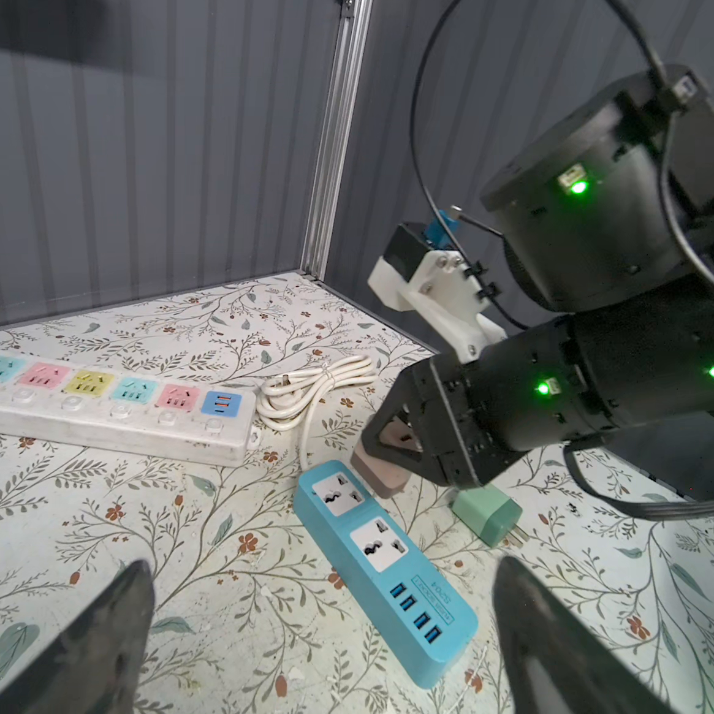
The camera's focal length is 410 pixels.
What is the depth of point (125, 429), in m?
0.359
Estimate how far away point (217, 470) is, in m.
0.376
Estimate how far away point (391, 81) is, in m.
0.678
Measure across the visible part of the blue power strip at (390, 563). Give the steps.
Physical size ≈ 5.6 cm
Opposite edges: (351, 591), (415, 546)
Size in the image = √((415 − 351)² + (591 − 546)²) = 78 px
